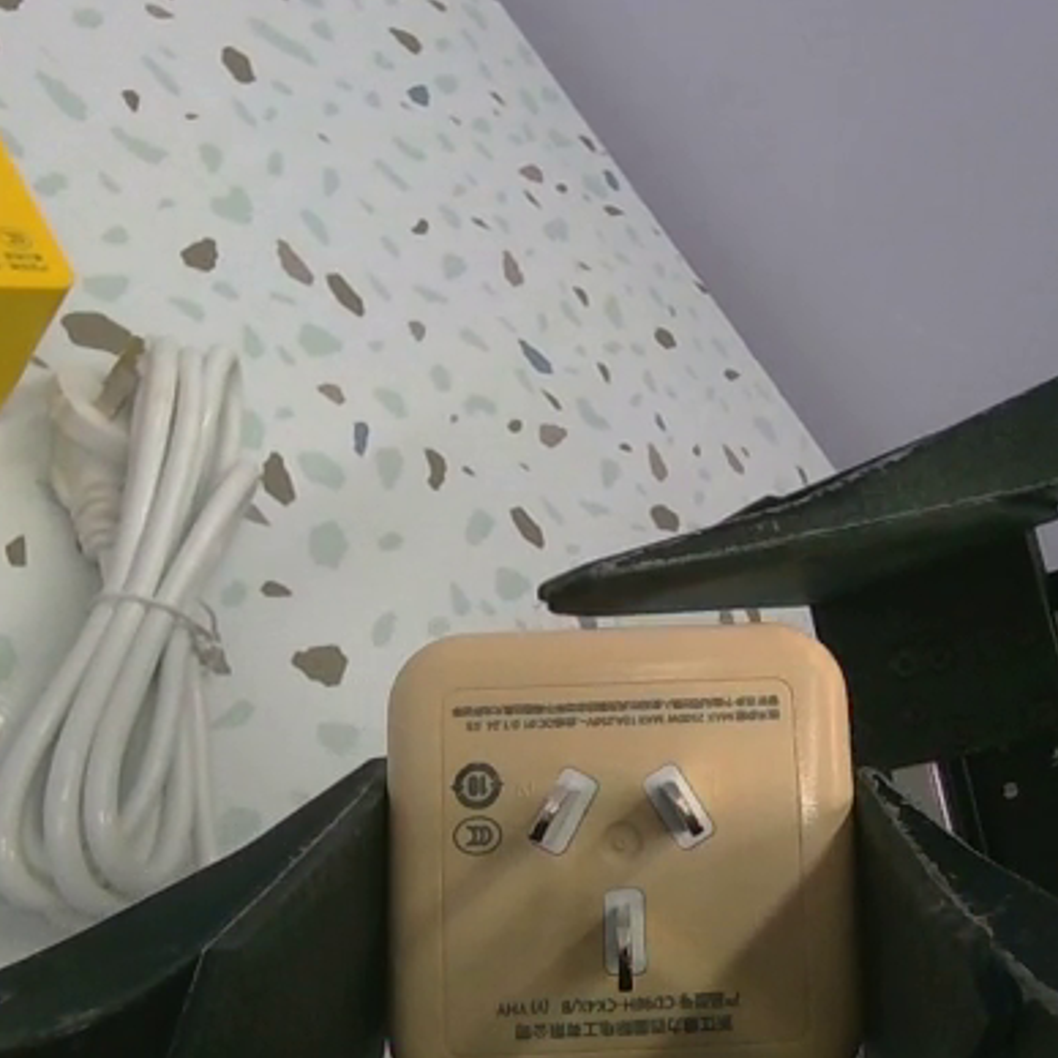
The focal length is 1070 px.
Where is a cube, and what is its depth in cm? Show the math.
Position in the image: (620, 876)
Opposite edges: (391, 878), (851, 857)
Size in the image = sqrt((851 - 391)**2 + (878 - 857)**2) = 460 px
True size ~ 5.3 cm
Depth = focal length * true size / size in the image = 1070 * 5.3 / 460 = 12.3 cm
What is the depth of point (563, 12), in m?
0.666
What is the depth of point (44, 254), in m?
0.265
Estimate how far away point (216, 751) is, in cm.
30.8
